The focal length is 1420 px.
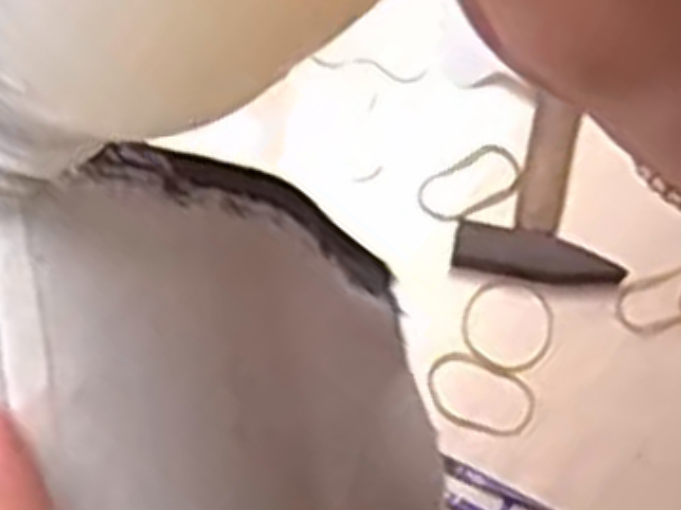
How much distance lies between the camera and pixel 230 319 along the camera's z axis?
0.260 m

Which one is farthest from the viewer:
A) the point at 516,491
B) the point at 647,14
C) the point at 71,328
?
the point at 516,491

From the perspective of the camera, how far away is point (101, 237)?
0.245 m

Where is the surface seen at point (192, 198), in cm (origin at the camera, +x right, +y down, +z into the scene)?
(-2.7, -1.0, 26.1)

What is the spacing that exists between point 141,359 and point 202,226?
30 mm

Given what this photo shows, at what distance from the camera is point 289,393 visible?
0.910ft

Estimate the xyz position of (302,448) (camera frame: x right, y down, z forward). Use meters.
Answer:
(-0.007, 0.038, 0.281)

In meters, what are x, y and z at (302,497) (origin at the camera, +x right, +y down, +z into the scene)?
(-0.007, 0.048, 0.279)

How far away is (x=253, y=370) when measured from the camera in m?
0.264

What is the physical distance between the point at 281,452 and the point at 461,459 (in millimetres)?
405

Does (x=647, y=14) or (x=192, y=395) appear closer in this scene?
(x=647, y=14)

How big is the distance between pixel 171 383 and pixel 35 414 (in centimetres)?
2.5

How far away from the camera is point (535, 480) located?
667mm

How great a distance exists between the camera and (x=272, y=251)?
0.893ft

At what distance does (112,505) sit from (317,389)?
6.7 centimetres

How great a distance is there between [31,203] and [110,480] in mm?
49

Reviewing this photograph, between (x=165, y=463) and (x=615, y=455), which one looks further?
(x=615, y=455)

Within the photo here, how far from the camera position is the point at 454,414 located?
0.675m

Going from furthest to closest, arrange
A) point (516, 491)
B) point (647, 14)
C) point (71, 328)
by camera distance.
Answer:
point (516, 491) > point (71, 328) > point (647, 14)

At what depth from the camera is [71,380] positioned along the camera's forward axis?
0.236m

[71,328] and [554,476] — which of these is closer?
[71,328]

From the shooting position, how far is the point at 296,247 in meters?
0.281
